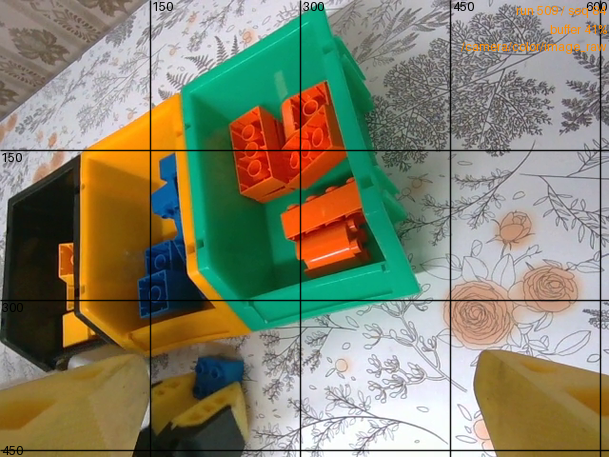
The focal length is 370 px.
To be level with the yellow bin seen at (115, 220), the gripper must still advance 22.6 cm.
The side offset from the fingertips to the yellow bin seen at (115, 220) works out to 16.6 cm to the left.
